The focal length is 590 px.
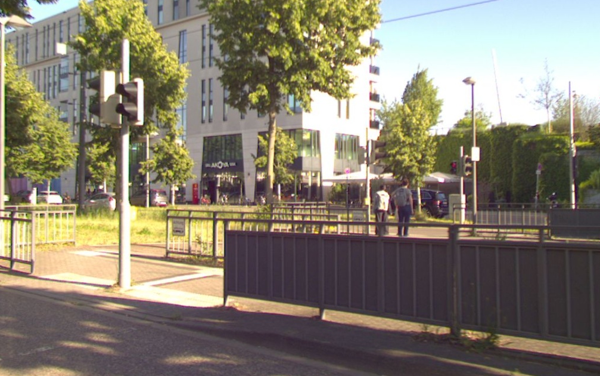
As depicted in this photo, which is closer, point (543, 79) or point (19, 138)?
point (19, 138)

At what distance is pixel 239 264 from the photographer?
421 inches

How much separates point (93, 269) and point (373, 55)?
15.1 meters

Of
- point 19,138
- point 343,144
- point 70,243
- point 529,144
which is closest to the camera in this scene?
point 70,243

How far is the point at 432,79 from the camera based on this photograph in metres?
62.0

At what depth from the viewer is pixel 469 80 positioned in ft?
57.9

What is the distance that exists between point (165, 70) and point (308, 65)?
1076cm

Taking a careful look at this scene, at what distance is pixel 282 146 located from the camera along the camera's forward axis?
3715cm

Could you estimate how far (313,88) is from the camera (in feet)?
74.2

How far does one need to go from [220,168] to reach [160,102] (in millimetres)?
32738

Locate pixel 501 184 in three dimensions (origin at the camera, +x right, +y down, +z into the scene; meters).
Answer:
(17.29, -0.33, 51.43)

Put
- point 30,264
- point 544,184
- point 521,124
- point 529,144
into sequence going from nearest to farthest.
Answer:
point 30,264, point 544,184, point 529,144, point 521,124

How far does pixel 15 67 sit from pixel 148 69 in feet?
42.1

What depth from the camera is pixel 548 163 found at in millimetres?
43156

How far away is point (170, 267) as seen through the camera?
10716mm

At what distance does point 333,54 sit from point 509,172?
113 feet

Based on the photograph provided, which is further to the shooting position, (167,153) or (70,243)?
(167,153)

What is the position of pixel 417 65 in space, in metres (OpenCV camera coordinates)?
(12.61, -12.74, 63.76)

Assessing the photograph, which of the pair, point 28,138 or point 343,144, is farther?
point 343,144

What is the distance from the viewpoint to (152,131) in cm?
2990

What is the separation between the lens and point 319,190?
184 ft

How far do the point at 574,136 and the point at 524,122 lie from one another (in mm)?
6726

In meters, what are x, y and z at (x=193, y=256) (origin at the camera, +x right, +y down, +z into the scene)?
(-2.09, 1.30, 11.61)
